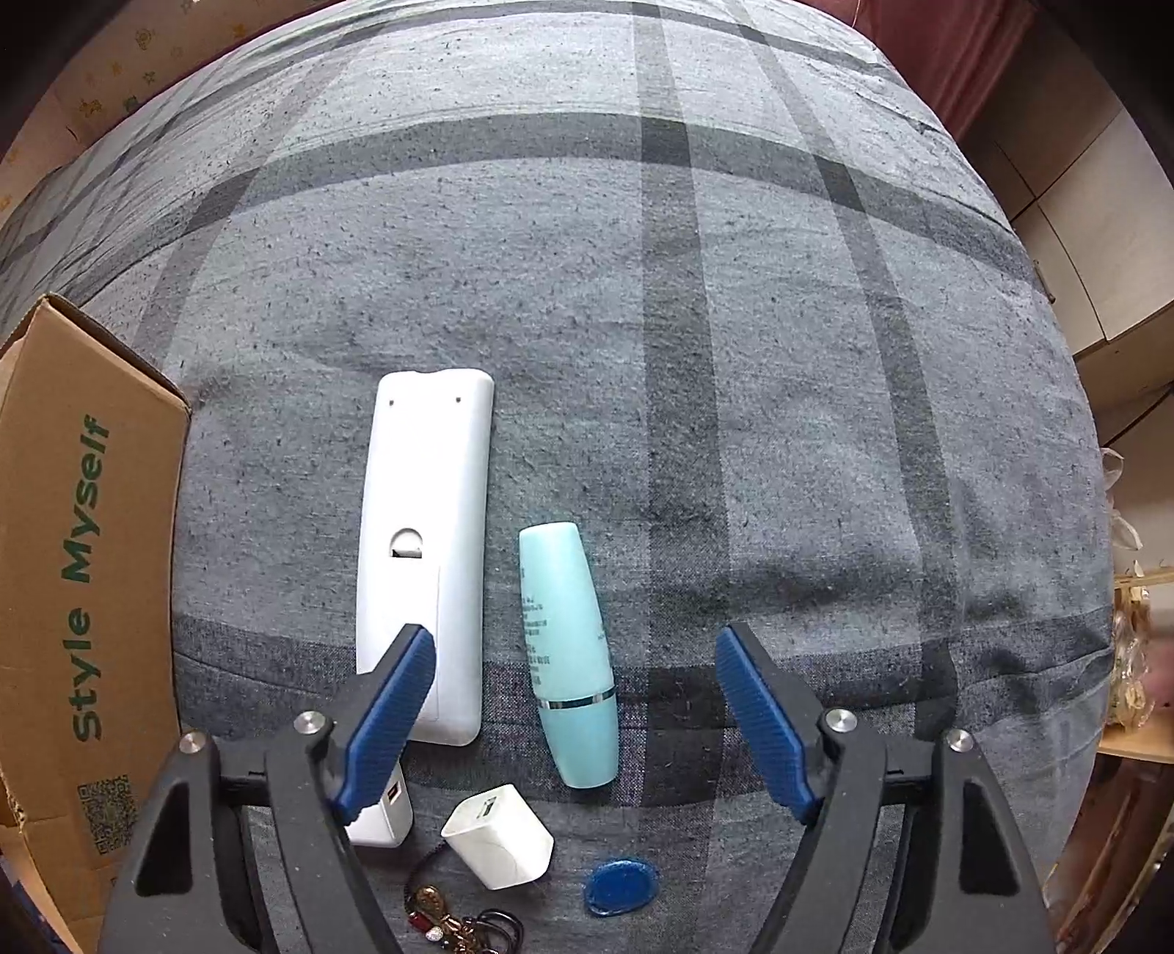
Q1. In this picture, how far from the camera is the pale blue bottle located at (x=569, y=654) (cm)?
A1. 13 cm from the camera.

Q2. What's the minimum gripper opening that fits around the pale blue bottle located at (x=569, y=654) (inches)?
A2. Maybe 1 in.

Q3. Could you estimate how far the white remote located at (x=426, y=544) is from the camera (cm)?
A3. The depth is 14 cm.

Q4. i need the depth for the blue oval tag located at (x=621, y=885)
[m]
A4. 0.12 m, roughly.

